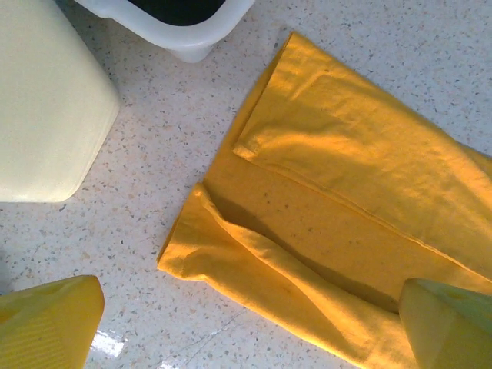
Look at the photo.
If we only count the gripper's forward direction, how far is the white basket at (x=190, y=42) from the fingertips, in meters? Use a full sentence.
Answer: Ignoring sideways offset, the white basket at (x=190, y=42) is ahead of the fingertips along the gripper's pointing direction by 0.119 m.
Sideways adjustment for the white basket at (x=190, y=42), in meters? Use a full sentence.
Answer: Taken left-right from the claw, the white basket at (x=190, y=42) is located 0.035 m left.
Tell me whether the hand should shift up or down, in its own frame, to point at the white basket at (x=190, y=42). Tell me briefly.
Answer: The gripper should go up.
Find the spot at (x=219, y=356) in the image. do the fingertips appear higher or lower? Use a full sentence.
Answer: The fingertips are higher in the image.
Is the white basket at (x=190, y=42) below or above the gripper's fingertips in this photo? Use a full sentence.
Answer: The white basket at (x=190, y=42) appears above the gripper's fingertips in the photo.
